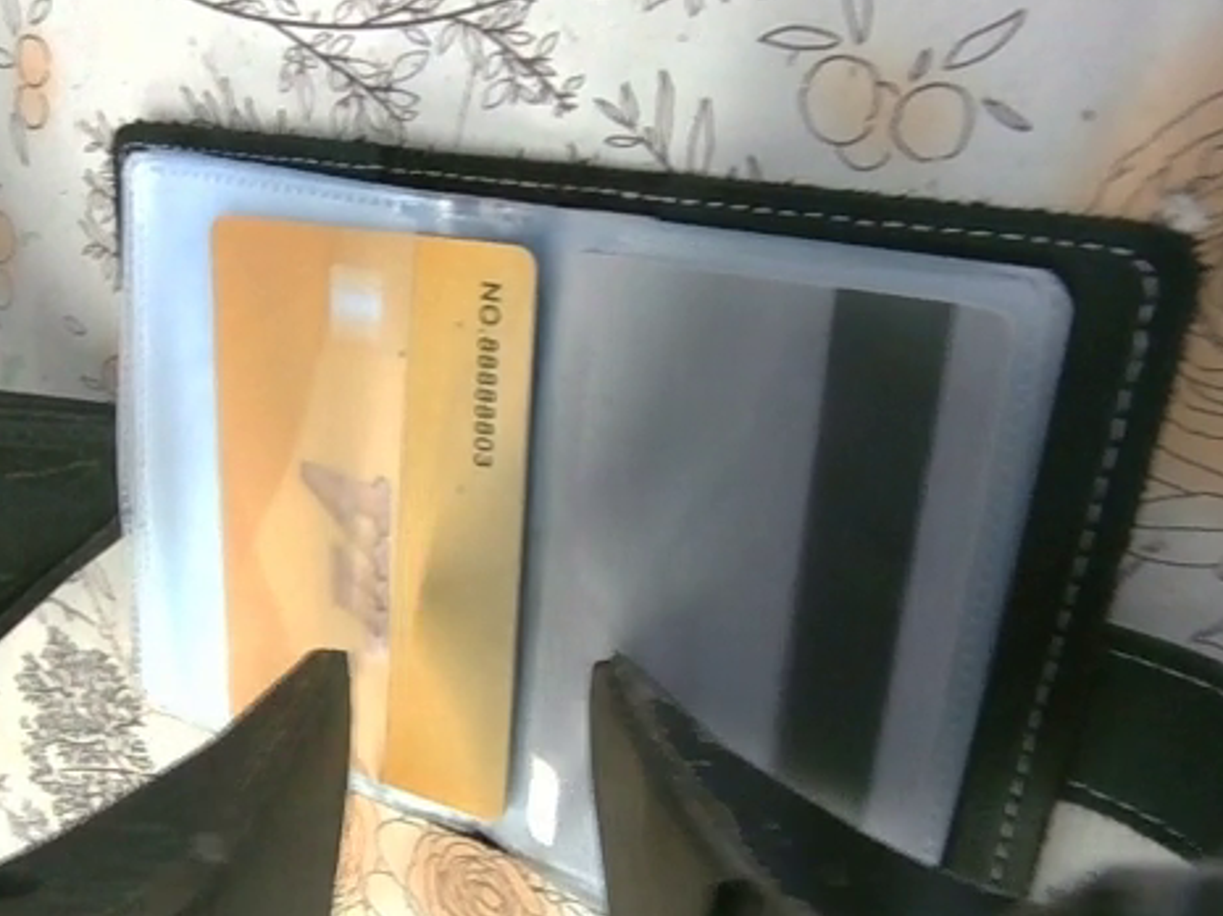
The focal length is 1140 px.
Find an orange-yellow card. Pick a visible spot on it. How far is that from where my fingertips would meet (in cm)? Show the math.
Where the fingertips would meet: at (470, 679), depth ≈ 14.9 cm
Orange-yellow card: at (377, 322), depth ≈ 15.7 cm
Forward = object depth - fingertip depth = 15.7 - 14.9 = 0.8 cm
Right of the fingertips ≈ -1.3 cm
Down from the fingertips ≈ -4.8 cm
Straight-line distance = √(forward² + right² + down²) = √(0.8² + (-1.3)² + (-4.8)²) = 5.0 cm
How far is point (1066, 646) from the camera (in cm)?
12.0
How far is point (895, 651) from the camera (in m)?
0.127
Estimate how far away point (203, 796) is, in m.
0.094
